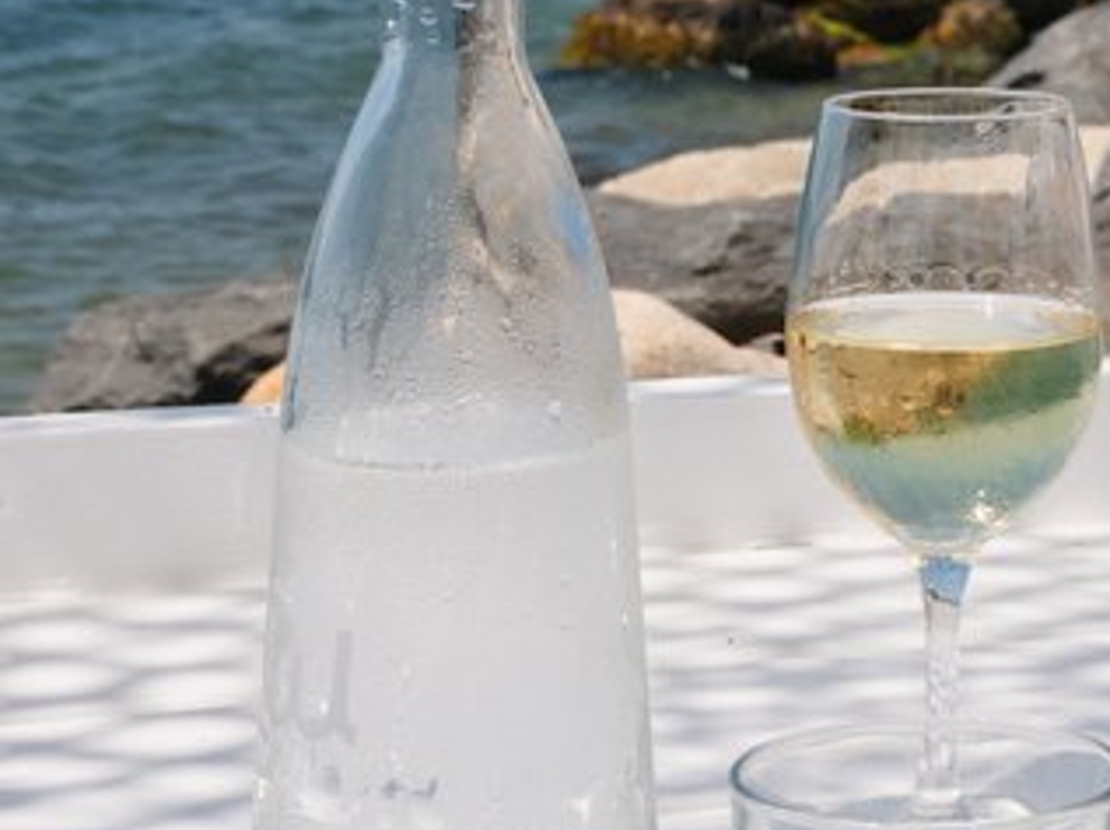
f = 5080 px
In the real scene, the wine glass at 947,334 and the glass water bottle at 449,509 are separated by 0.16 m, point to point.
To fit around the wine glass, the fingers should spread 0.09 m.
